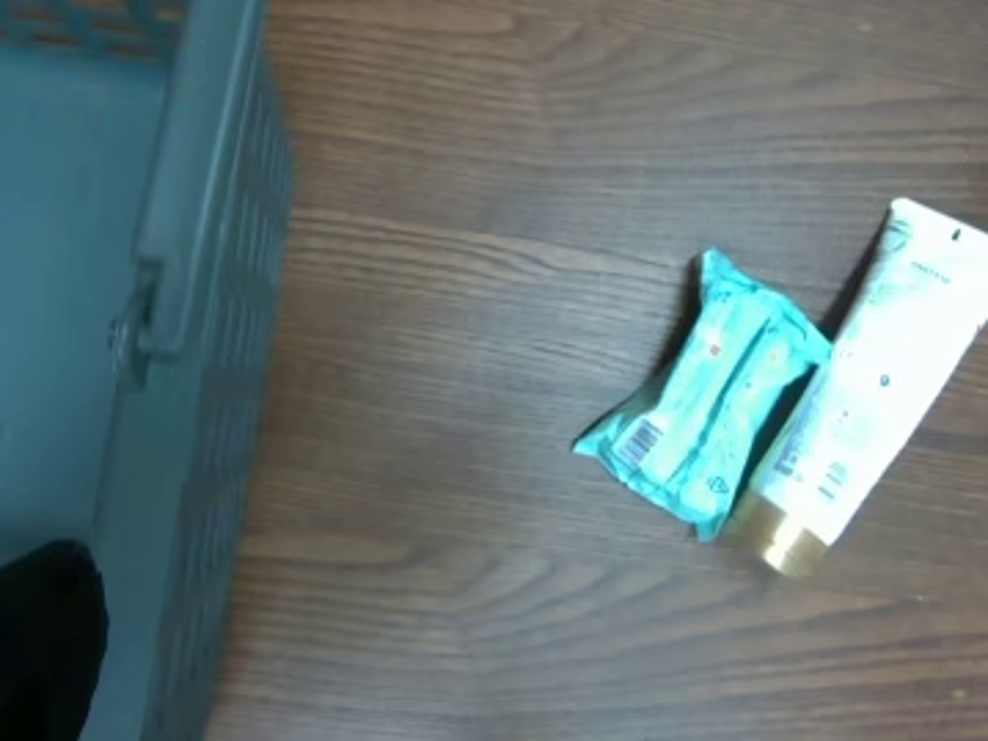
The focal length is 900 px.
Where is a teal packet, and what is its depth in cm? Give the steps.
Position in the image: (670, 442)
Edge pixels: (643, 494), (778, 296)
Size in the image = √((778 - 643)² + (494 - 296)²) = 240 px
Physical size ≈ 12.0 cm
Depth = focal length · physical size / size in the image = 900 · 12.0 / 240 = 45.0 cm
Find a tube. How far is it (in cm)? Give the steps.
Position in the image: (945, 274)
Edge pixels: (787, 575), (965, 227)
Size in the image = √((965 - 787)² + (575 - 227)²) = 391 px
Physical size ≈ 20.3 cm
Depth = focal length · physical size / size in the image = 900 · 20.3 / 391 = 46.7 cm
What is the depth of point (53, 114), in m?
0.455
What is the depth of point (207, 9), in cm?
19.6
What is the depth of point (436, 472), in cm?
45.6
